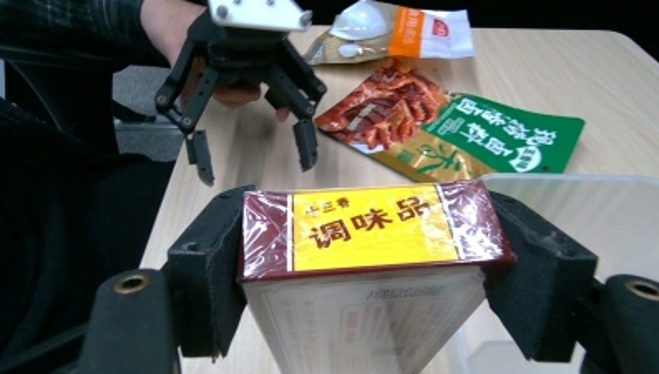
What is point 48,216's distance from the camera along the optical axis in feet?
1.10

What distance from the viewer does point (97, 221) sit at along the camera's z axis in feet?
1.22

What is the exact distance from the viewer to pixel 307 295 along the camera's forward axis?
0.07m

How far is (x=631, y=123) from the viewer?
1.322ft

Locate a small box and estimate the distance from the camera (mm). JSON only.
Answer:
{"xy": [366, 266], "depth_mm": 64}

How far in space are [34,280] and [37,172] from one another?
12.3 centimetres

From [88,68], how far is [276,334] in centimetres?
41.1

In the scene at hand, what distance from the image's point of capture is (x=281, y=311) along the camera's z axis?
75 millimetres

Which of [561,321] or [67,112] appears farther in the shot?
[67,112]

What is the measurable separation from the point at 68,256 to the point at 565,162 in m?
0.47

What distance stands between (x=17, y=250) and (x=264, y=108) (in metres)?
0.26

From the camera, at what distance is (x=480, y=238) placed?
0.229ft

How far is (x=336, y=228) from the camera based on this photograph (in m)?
0.07

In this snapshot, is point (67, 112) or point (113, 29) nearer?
point (113, 29)

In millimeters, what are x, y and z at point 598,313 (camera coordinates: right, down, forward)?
(46, 21, 61)

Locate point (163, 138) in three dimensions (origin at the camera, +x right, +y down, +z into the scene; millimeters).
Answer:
(-575, -167, 1241)

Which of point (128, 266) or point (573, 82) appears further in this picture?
point (573, 82)

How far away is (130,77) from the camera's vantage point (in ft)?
4.61
